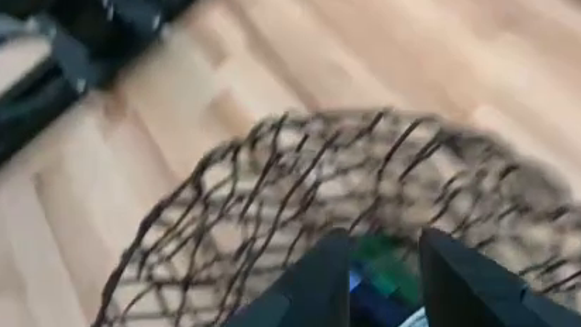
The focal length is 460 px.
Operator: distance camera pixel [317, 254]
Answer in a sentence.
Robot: The estimated depth of pixel [317, 254] from the camera is 8.7 cm.
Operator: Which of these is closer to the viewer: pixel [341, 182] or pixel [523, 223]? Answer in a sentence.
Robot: Pixel [341, 182] and pixel [523, 223] differ in depth, and the closer of them is pixel [523, 223].
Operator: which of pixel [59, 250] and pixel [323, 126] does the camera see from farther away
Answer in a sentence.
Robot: From the camera's viewpoint, the farther of pixel [59, 250] and pixel [323, 126] is pixel [59, 250].
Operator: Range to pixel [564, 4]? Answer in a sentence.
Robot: In camera coordinates, pixel [564, 4] has a depth of 35.6 cm.
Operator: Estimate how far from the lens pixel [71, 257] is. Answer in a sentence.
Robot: From the lens, pixel [71, 257] is about 46.3 cm away.
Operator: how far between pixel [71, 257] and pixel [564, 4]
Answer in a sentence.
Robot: Between pixel [71, 257] and pixel [564, 4], the distance is 49.6 cm.
